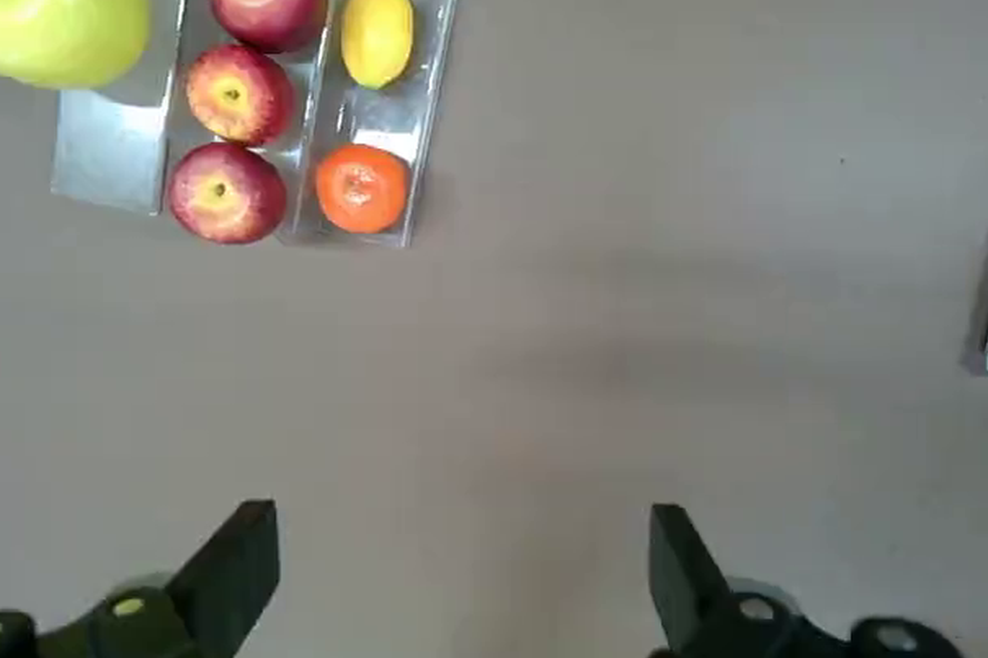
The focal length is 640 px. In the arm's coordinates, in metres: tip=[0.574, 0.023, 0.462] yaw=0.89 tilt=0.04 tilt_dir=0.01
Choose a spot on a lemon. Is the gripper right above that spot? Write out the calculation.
Lemon: pixel (379, 12)
Spot straight below the gripper: (487, 283)
Offset right in the image ≈ -0.082 m
Offset up in the image ≈ 0.224 m
Image right, in the arm's axes = (cos(yaw), sin(yaw)) = (cos(0.89), sin(0.89)) = (0.629, 0.777)
Image up, in the arm's axes = (-sin(yaw), cos(yaw)) = (-0.777, 0.629)
Move = offset right × image right + offset up × image up = -0.082 × (0.629, 0.777) + 0.224 × (-0.777, 0.629) = (-0.226, 0.077) m
Target = tip + move = (0.574, 0.023) + (-0.226, 0.077) = (0.348, 0.100) m
Distance to move = √((-0.226)² + 0.077²) = 0.239 m
Lined up (within 0.02 m)? 0.239 ≥ 0.02, so no
